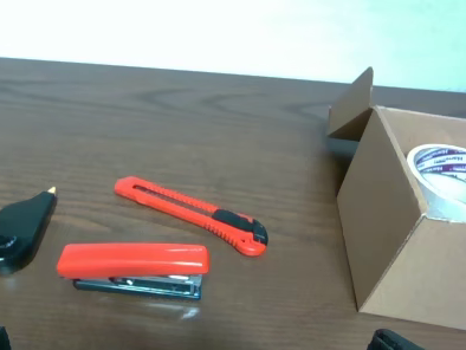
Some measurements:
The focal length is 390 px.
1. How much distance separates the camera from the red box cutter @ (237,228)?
31.9 centimeters
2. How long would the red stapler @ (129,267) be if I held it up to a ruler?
9.9 centimeters
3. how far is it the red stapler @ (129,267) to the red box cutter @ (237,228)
10.4 centimeters
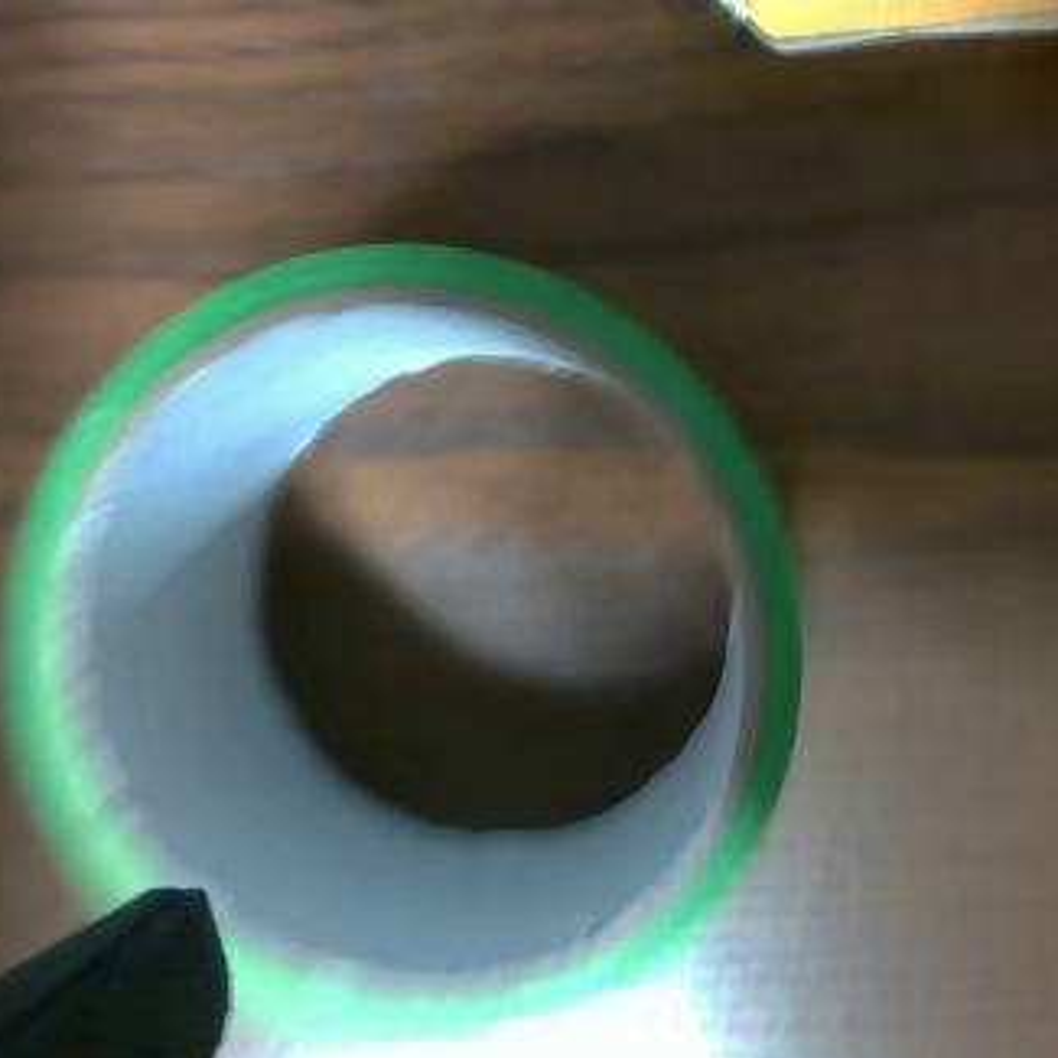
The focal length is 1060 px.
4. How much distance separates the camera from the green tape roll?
13.3 centimeters
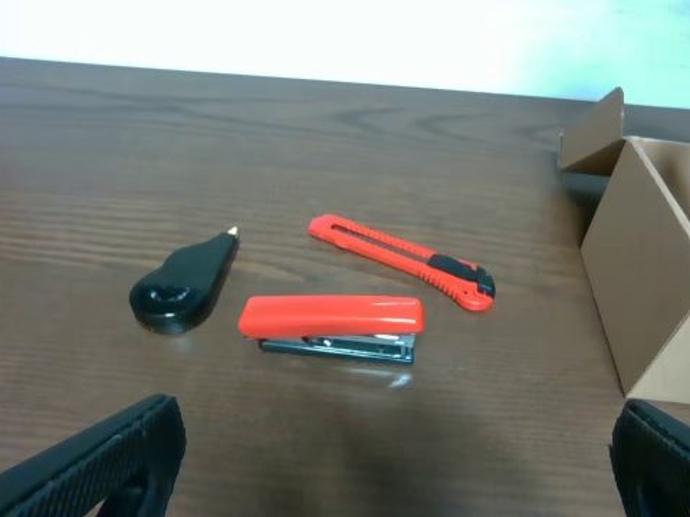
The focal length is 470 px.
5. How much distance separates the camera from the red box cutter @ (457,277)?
31.9 centimeters
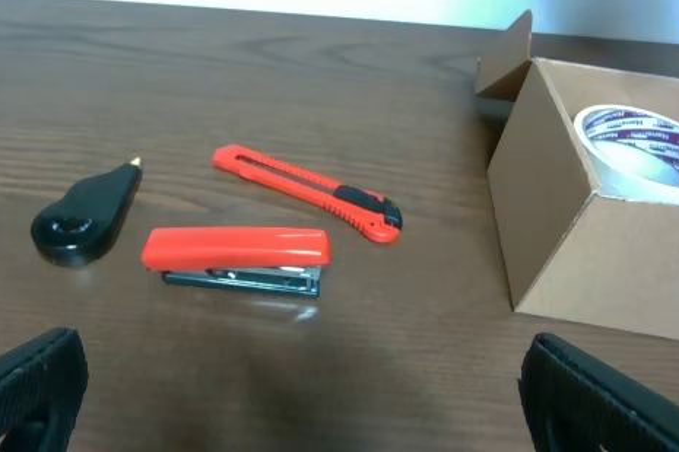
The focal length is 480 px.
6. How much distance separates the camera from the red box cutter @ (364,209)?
31.9 centimeters
